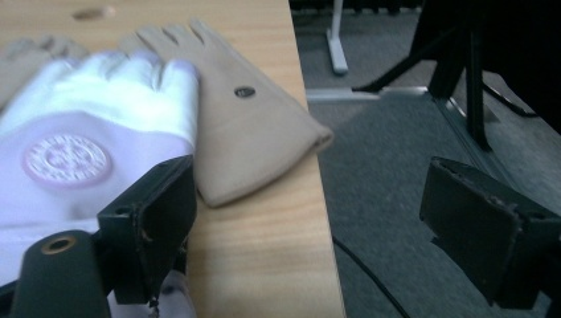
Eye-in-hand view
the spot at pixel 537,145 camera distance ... 97.9 centimeters
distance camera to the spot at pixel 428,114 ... 116.2 centimeters
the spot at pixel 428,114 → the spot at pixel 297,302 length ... 122.8 centimeters
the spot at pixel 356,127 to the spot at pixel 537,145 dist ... 60.8 centimeters
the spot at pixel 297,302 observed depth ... 11.3 centimeters
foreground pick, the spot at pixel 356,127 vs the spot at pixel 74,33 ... The spot at pixel 74,33
